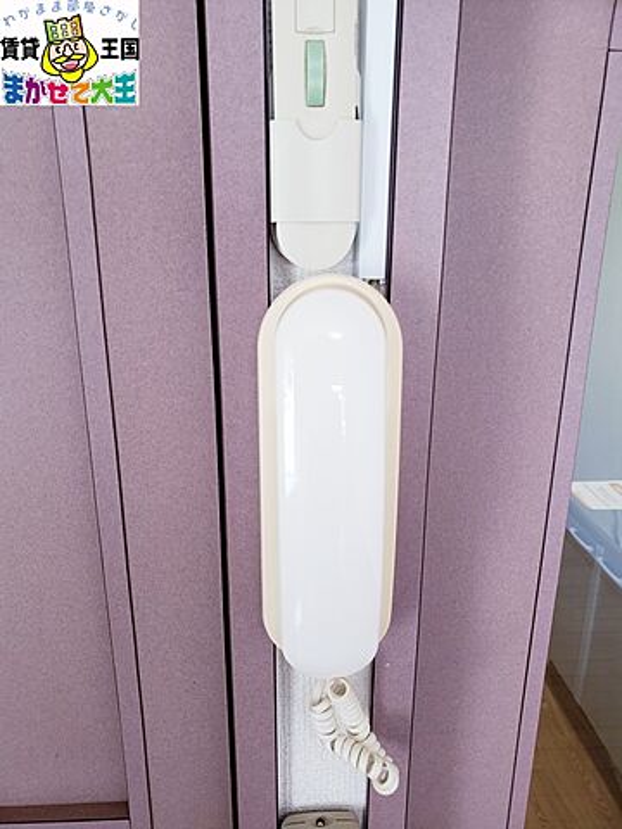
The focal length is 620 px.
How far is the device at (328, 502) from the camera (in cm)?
34.8
